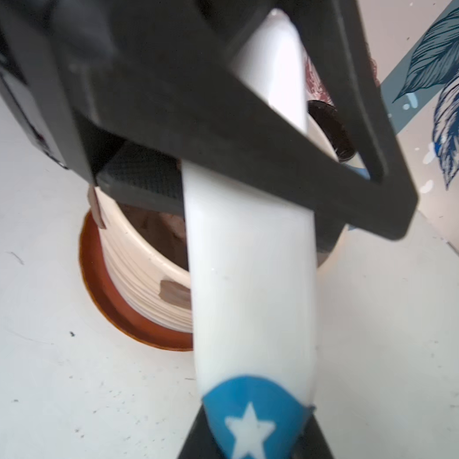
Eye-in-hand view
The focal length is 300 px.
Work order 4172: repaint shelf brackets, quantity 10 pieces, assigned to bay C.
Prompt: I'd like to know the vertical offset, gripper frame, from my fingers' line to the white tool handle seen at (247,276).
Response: Around 5.0 cm up, I think.

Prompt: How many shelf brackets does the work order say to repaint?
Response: The work order says to repaint 10 pieces.

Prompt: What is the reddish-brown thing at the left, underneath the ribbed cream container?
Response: A round saucer or dish

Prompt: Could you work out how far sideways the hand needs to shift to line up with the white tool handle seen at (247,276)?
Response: That's 0.2 cm left.

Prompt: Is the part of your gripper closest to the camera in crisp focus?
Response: No, the gripper parts nearest the camera look soft and blurry.

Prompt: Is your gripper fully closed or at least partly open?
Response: At least partly open

